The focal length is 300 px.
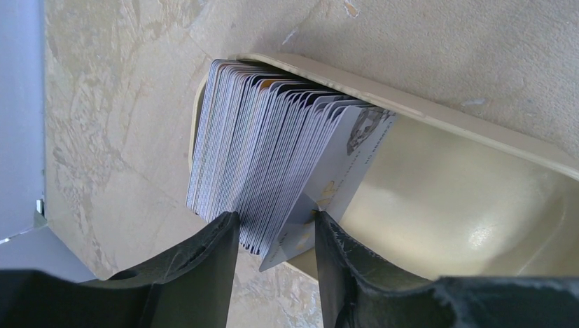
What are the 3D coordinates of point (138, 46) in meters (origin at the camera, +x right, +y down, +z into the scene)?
(-0.112, -0.087, 0.225)

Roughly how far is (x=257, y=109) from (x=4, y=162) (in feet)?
1.339

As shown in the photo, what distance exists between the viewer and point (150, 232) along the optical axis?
0.301m

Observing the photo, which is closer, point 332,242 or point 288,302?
point 332,242

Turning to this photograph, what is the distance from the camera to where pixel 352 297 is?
0.061 meters

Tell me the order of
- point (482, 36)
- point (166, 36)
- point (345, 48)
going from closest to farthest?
point (482, 36) → point (345, 48) → point (166, 36)

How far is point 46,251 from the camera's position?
447mm

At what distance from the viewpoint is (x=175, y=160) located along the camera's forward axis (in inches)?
9.71

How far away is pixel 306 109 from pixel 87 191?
0.325m

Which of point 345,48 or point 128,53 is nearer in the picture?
point 345,48

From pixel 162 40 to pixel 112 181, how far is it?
165 mm

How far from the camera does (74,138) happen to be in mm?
310

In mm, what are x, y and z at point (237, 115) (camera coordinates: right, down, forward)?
(-22, -20, 127)

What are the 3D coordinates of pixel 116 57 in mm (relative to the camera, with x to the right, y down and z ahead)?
(-138, -84, 240)

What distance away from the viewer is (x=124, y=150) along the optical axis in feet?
0.904

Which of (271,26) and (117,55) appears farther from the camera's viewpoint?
(117,55)

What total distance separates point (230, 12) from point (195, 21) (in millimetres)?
28

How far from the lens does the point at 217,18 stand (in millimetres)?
185

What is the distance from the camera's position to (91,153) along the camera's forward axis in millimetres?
303

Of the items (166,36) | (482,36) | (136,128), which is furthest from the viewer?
(136,128)

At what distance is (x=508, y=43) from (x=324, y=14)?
84mm

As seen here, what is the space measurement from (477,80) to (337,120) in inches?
2.95

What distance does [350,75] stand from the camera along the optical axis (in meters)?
0.151
